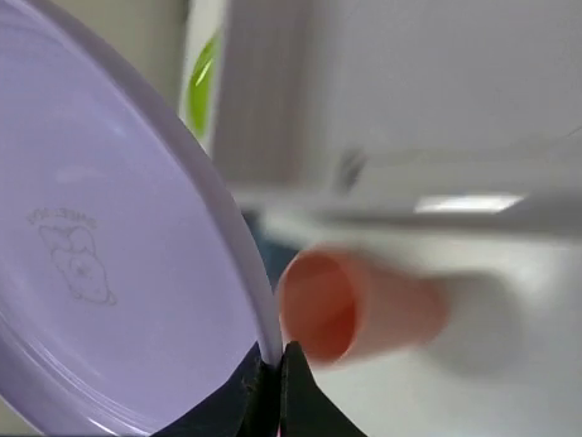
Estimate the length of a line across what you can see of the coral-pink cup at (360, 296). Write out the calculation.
True size ≈ 7.2 cm
Opposite edges: (352, 253), (372, 354)
Size in the image = √((372 − 352)² + (354 − 253)²) = 103 px
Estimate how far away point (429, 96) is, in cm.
42.9
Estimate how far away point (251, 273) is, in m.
0.13
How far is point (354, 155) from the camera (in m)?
0.49
